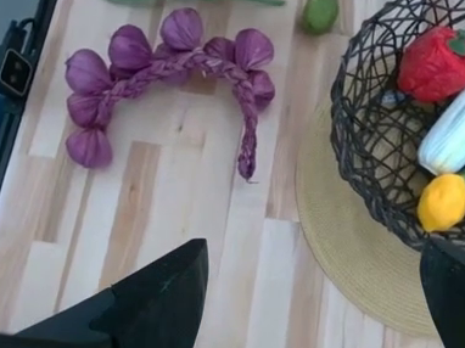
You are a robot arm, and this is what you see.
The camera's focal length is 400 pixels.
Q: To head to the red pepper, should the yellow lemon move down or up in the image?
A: up
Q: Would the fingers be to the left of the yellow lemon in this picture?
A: Yes
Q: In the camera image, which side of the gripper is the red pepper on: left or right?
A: right
